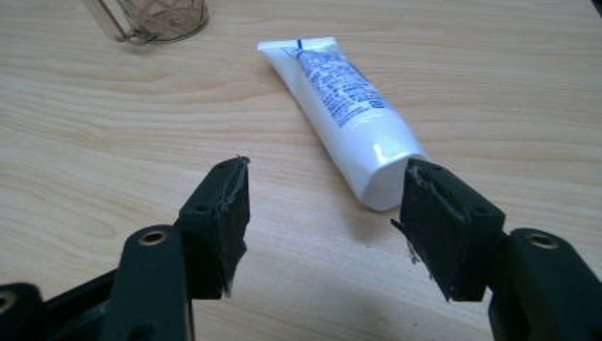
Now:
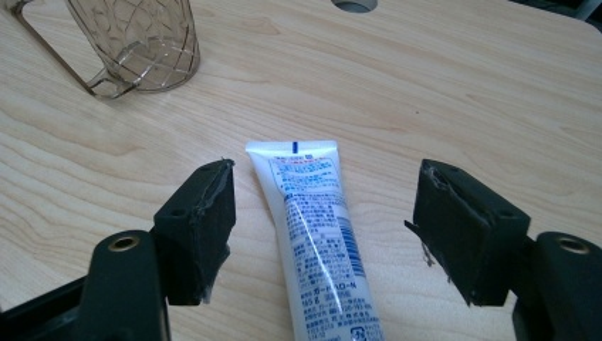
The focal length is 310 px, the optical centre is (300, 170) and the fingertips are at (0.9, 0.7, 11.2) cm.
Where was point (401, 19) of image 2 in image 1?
out of view
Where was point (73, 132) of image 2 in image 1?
[112, 75]
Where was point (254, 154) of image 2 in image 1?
[267, 49]
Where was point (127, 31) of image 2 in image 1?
out of view
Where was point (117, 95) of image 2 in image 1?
[144, 44]
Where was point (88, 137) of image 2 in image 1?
[125, 75]
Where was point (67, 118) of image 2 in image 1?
[105, 68]
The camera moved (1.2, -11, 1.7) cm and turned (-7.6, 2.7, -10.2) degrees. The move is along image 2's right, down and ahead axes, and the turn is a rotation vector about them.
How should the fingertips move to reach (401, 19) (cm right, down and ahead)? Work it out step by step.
Same point in image 1: out of view, so can't triangulate
Estimated depth ≈ 30.6 cm
Right of the camera ≈ 10.0 cm
Down from the camera ≈ -15.1 cm
From the fingertips = (right, down, depth) − fingertips = (10.0, -15.1, 30.6) − (0.9, 0.7, 11.2) = (9.1, -15.8, 19.4) cm
Is that point where the fingertips would close? no
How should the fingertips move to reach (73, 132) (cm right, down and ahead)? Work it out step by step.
Same point in image 1: (112, 75)
Lens distortion: small
Corrected for the turn = (112, 75) rotated by (7.6, -2.7, 10.2) degrees = (105, -13)
Parallax in y = -13 − 132 = -145 px
Pixels from centre = -13 − 170 = -183 px
Depth = (focal length × move down − pixels from centre × move ahead) ÷ parallax = (310 × (-11) − (-183) × 1.7) ÷ (-145) = (-3410 − (-311.1)) ÷ (-145) = -3098.9 ÷ (-145) = 21.4 cm
Right of the camera ≈ -15.9 cm
Down from the camera ≈ -2.6 cm
From the fingertips = (right, down, depth) − fingertips = (-15.9, -2.6, 21.4) − (0.9, 0.7, 11.2) = (-16.8, -3.3, 10.2) cm
Is that point where the fingertips would close? no
